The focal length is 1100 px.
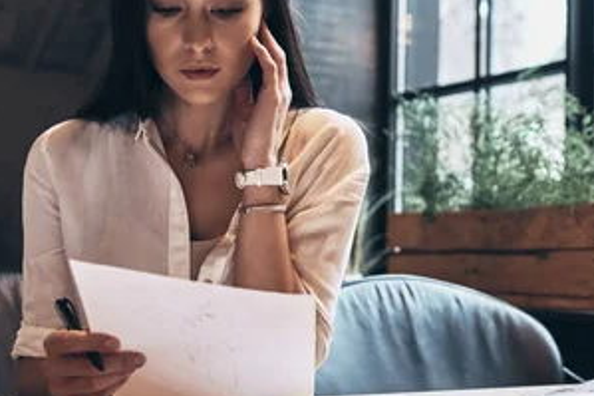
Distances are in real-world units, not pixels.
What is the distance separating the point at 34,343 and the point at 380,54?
3.35 m

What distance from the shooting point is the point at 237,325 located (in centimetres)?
119

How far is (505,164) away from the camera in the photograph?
10.6 feet

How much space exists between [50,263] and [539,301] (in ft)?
5.16

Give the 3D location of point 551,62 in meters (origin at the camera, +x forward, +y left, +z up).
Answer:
(3.70, -0.87, 0.46)

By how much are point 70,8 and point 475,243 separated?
2.38 metres

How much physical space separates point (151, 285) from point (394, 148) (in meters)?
3.57

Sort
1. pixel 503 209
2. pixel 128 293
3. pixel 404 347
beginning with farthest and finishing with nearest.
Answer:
pixel 503 209, pixel 404 347, pixel 128 293

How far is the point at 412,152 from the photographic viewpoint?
4.31 meters

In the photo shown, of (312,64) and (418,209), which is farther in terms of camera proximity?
(312,64)

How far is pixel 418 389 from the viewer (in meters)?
2.11

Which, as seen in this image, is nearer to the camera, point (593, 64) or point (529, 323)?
point (529, 323)

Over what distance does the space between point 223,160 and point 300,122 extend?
15cm

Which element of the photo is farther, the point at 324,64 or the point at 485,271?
the point at 324,64

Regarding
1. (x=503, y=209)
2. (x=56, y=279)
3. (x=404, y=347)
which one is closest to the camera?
(x=56, y=279)

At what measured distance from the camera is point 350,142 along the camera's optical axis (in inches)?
69.2

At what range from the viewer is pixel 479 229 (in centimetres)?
317

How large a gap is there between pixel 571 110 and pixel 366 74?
1.56 m

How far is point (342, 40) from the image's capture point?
4.73 m

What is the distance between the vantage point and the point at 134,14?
1809 mm

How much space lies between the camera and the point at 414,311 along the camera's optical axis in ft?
7.16

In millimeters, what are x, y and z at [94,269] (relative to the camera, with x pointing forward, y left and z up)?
(1079, 195, -69)

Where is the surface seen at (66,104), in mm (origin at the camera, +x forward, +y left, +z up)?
(5033, 1030, 419)
